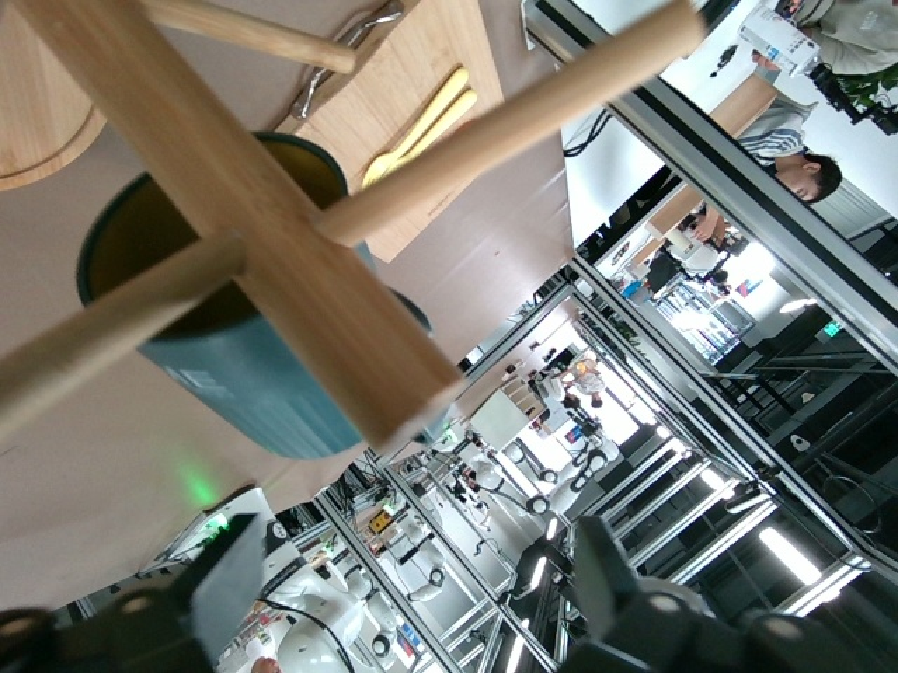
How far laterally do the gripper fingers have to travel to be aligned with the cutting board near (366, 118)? 0.066 metres to the left, approximately.
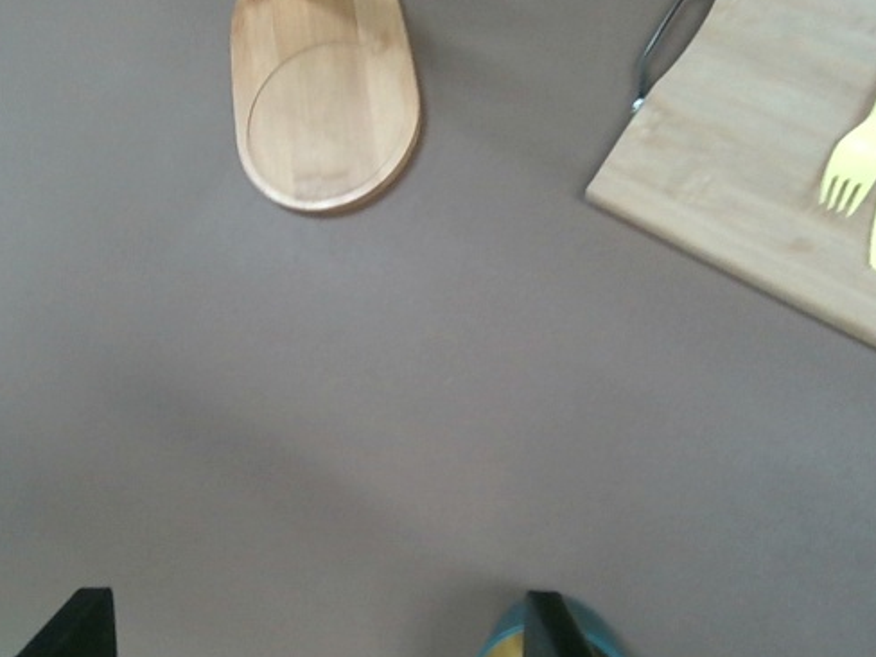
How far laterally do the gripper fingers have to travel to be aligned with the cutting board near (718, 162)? 0.221 metres to the right, approximately.
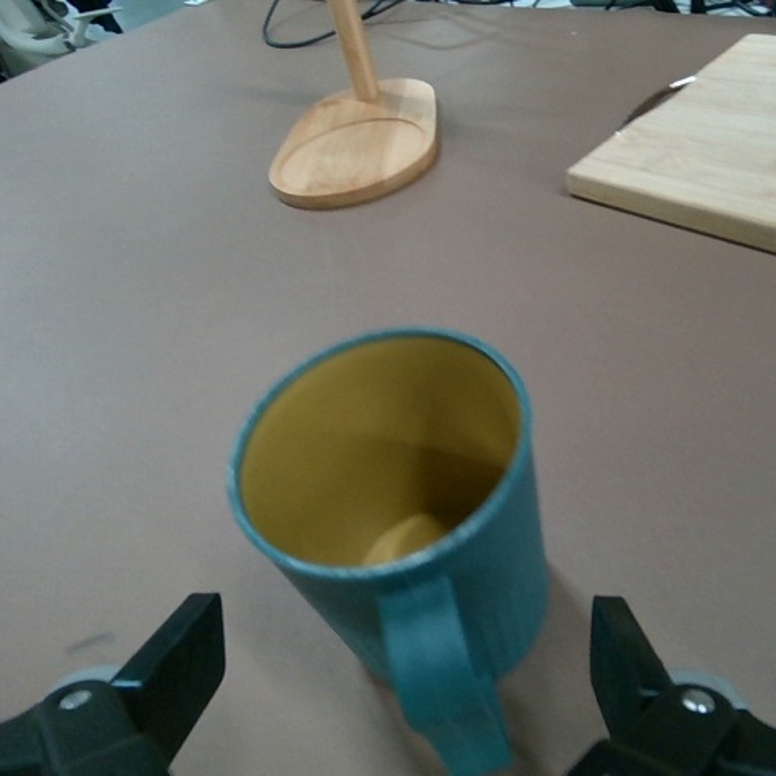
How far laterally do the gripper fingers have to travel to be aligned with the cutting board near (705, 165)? 0.165 metres to the right, approximately.
